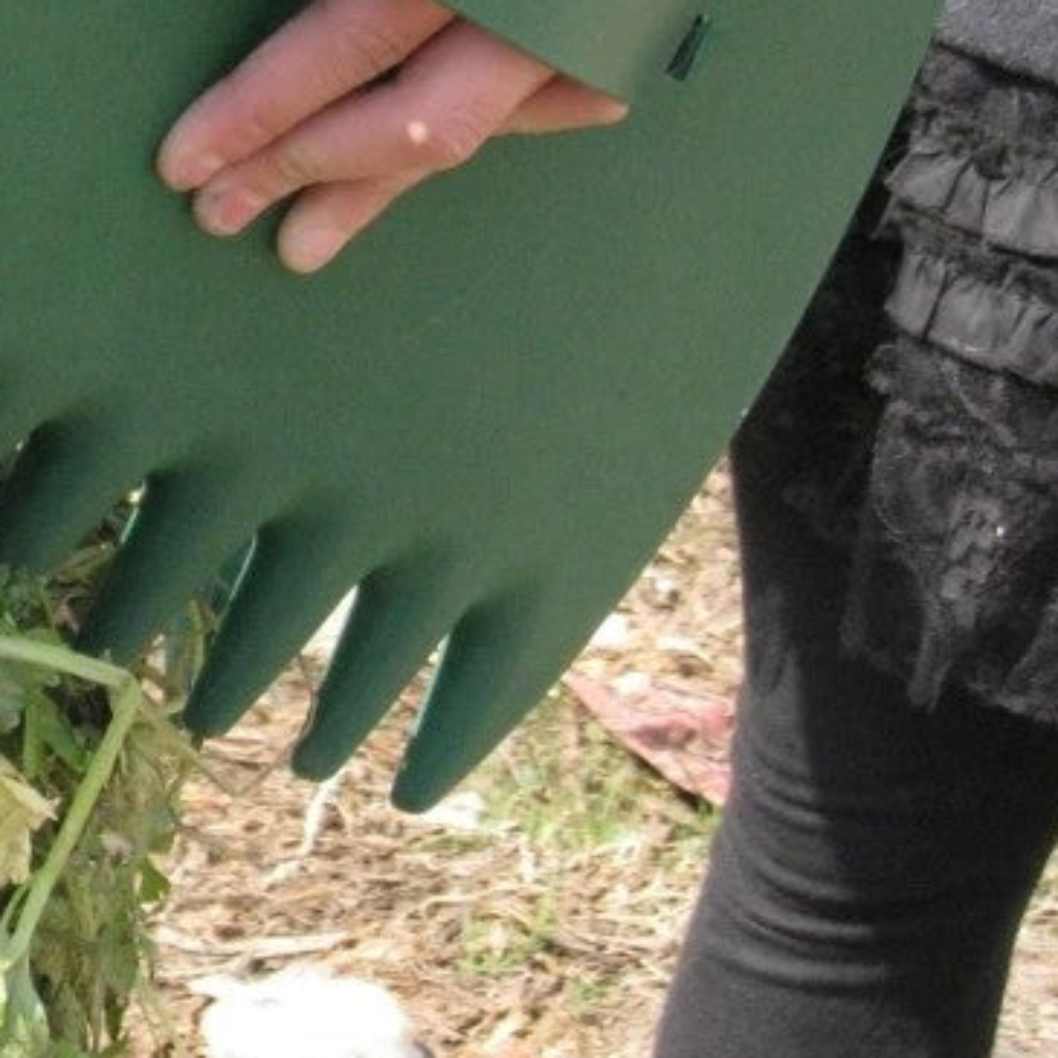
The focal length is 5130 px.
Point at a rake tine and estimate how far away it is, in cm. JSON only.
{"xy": [482, 691], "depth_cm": 114.7}
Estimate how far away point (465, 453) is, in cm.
111.1
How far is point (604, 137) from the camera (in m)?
1.08
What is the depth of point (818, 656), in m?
1.37
